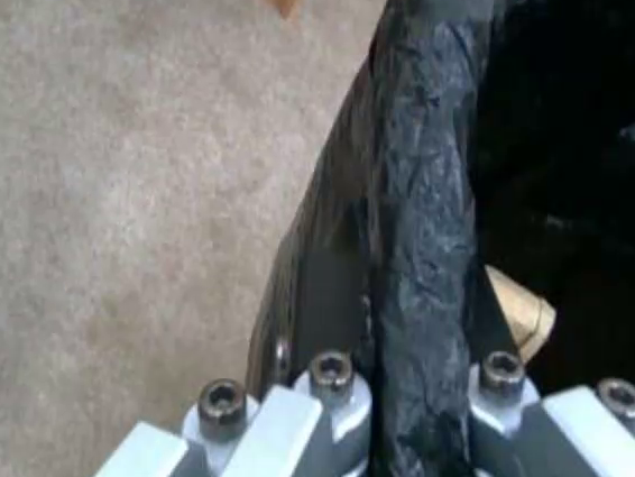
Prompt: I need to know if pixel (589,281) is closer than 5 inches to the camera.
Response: no

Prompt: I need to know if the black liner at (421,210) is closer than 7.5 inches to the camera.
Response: yes

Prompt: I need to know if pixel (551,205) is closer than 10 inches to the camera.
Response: yes

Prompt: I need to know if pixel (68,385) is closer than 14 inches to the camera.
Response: no

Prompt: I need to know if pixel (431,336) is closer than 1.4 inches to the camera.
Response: no

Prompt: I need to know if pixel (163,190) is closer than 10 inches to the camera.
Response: no

